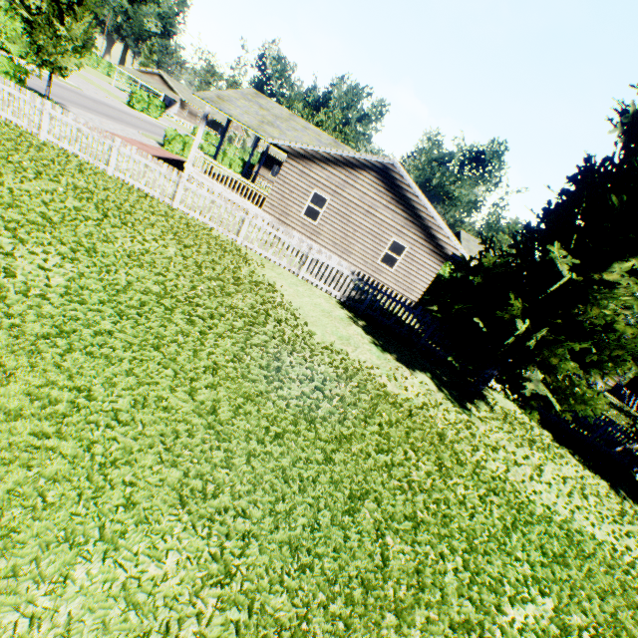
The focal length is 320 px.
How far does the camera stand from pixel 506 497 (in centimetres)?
588

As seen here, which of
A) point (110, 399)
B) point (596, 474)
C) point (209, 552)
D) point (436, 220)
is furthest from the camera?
point (436, 220)

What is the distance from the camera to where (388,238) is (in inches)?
685

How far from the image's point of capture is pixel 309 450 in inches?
170

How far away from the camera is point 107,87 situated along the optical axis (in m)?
52.0

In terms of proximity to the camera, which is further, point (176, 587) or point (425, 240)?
point (425, 240)

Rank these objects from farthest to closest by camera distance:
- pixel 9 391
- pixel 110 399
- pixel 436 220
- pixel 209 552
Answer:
pixel 436 220, pixel 110 399, pixel 9 391, pixel 209 552

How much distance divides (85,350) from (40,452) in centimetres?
148

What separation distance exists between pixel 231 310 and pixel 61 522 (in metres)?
4.50

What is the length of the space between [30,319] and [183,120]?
258 ft

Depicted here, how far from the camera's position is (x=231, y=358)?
5.24m

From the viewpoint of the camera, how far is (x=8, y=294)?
13.0 feet

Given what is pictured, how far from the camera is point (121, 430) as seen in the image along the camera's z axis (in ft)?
10.6

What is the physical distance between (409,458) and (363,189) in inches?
580

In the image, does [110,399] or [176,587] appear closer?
[176,587]

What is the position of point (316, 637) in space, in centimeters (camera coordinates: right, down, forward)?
(-2, 260, 260)

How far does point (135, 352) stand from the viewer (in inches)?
166

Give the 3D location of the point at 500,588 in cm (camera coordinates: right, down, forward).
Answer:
(227, 336, 398)

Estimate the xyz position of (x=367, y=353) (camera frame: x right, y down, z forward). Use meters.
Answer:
(1.29, 0.92, 8.52)

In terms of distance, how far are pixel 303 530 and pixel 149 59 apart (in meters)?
109

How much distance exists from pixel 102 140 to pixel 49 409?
36.2ft

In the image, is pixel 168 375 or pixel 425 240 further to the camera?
pixel 425 240

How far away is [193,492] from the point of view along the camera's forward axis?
3072 millimetres
